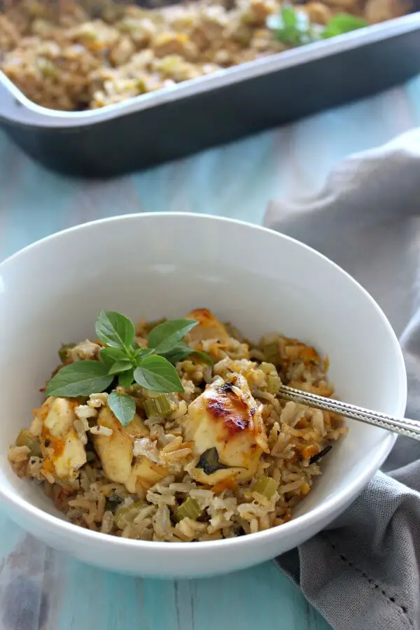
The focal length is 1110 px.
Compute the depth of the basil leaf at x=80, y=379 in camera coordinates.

Roughly 46.2 cm

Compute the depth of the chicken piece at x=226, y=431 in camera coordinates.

Roughly 43.4 cm

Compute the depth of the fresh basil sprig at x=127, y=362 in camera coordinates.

Roughly 46.6 cm

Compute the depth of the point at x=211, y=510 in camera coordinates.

Roughly 43.2 cm

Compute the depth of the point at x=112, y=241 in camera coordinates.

Roughly 51.1 cm

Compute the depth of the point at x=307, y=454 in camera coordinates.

Roughly 45.6 cm

